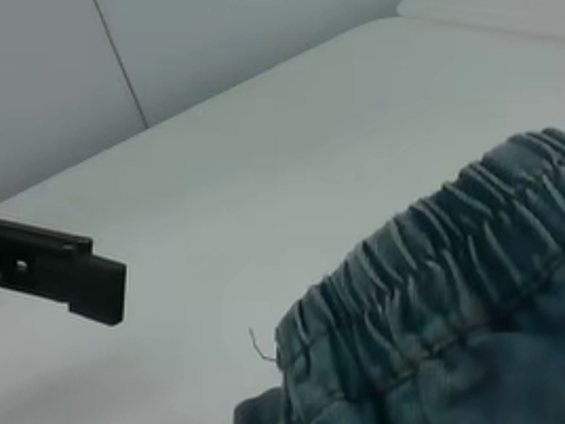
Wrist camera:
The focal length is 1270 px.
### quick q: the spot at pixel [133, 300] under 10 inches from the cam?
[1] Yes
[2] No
[2] No

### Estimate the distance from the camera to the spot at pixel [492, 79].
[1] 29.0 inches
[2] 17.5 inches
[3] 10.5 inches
[1] 29.0 inches

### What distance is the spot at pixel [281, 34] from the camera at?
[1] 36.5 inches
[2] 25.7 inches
[1] 36.5 inches

